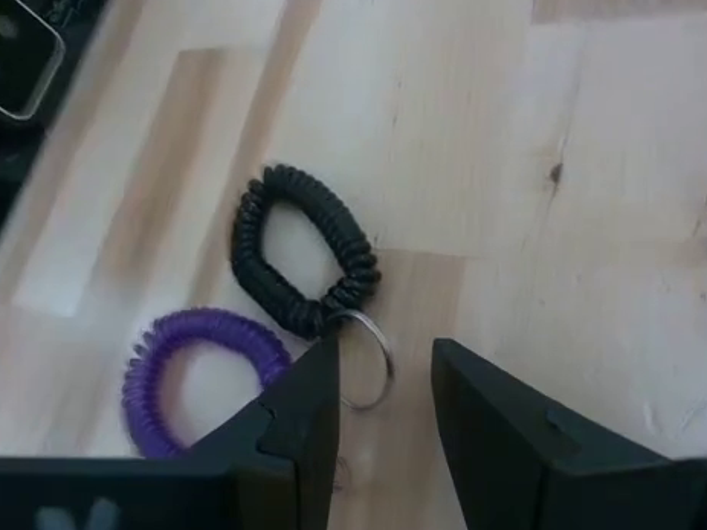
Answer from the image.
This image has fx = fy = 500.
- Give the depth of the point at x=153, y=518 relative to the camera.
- ~36 mm
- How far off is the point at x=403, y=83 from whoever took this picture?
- ~153 mm
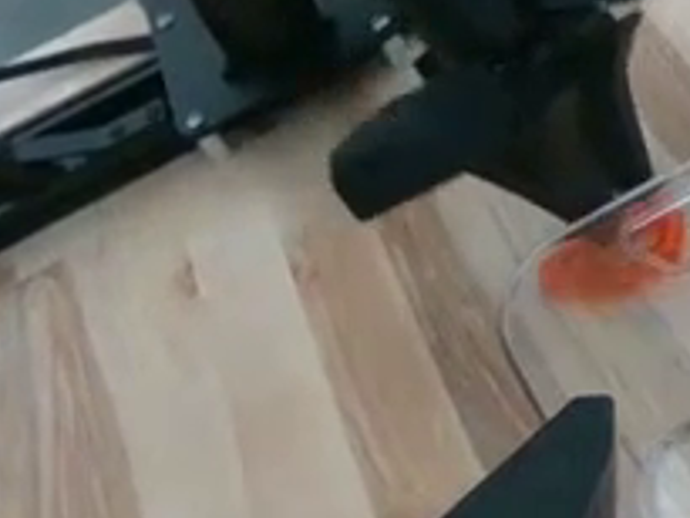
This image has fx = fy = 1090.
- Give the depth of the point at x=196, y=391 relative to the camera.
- ~499 mm
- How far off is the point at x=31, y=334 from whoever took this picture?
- ~574 mm
